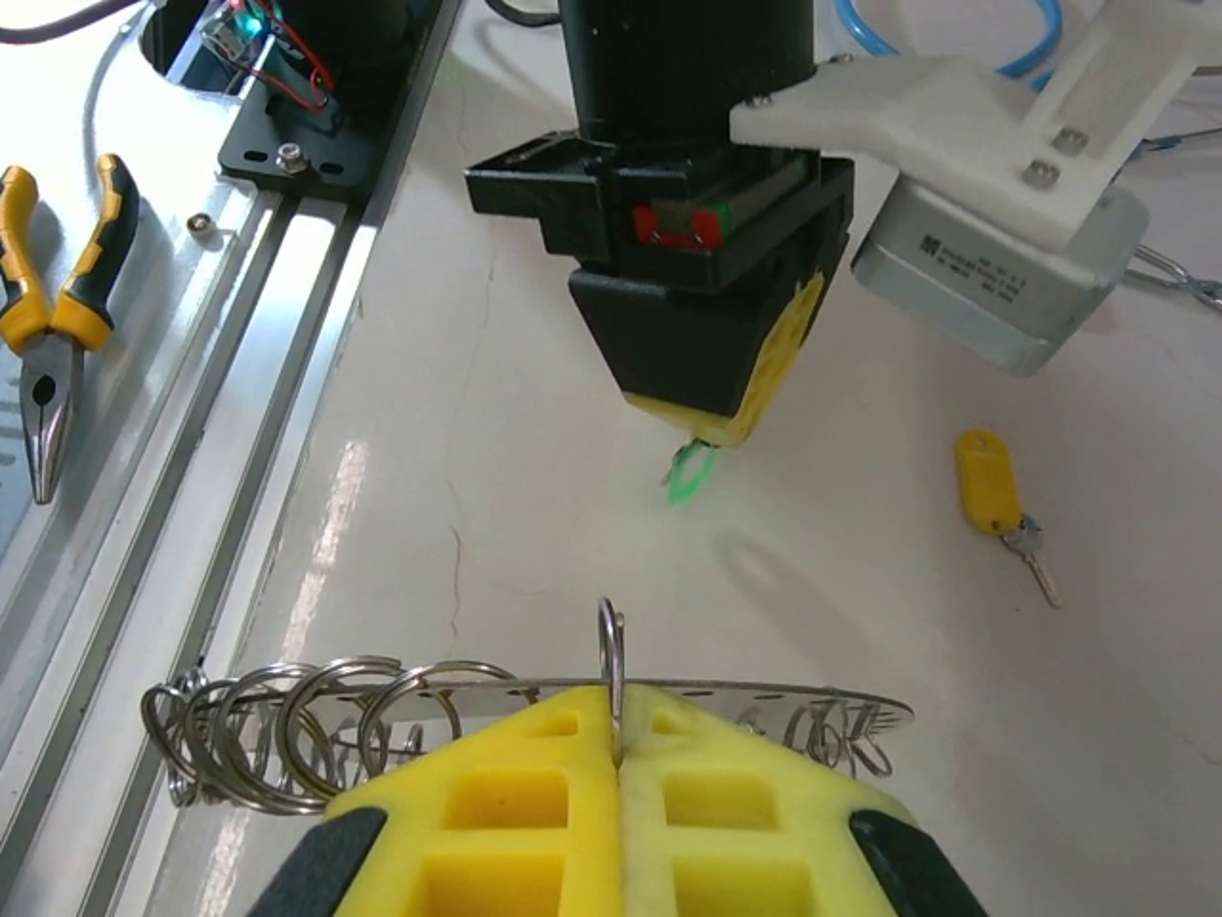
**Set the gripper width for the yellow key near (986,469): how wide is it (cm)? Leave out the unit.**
2.3

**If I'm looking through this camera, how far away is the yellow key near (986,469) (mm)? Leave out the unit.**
308

